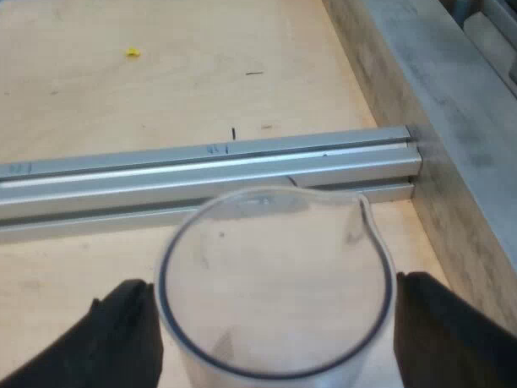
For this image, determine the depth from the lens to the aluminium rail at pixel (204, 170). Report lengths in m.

0.258

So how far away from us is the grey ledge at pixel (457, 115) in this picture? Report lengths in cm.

25.3

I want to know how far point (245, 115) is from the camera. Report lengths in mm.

333

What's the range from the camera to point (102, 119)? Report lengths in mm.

330

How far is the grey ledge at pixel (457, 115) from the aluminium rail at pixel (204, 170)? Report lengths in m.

0.128

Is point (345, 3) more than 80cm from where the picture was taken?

No

